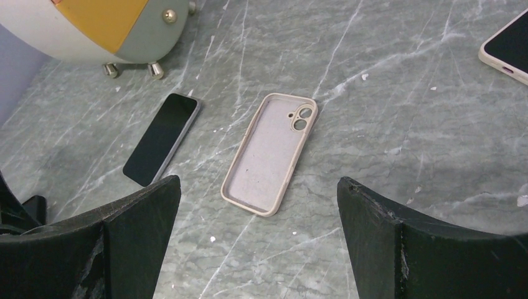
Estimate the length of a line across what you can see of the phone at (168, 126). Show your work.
Physical size ≈ 14.5 cm
Opposite edges: (135, 181), (188, 96)
Apparent size = √((188 − 135)² + (181 − 96)²) = 100 px
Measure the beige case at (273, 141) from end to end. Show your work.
Physical size ≈ 15.3 cm
Opposite edges: (245, 208), (293, 96)
Apparent size = √((293 − 245)² + (208 − 96)²) = 122 px
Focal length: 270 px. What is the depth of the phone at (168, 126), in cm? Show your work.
Depth = focal length × physical size / apparent size = 270 × 14.5 / 100 = 39.1 cm
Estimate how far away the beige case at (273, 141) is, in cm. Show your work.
Depth = focal length × physical size / apparent size = 270 × 15.3 / 122 = 33.9 cm
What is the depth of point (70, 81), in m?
0.580
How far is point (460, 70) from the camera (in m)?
0.293
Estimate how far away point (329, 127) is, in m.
0.320
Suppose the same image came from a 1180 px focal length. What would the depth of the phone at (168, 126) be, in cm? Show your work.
Depth = focal length × physical size / apparent size = 1180 × 14.5 / 100 = 171.1 cm
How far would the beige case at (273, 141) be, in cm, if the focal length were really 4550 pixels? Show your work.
Depth = focal length × physical size / apparent size = 4550 × 15.3 / 122 = 570.6 cm
